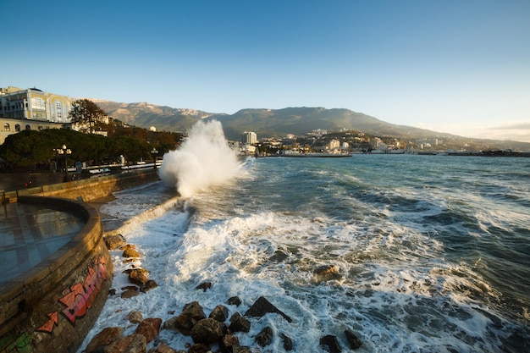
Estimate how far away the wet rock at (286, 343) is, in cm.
472.3
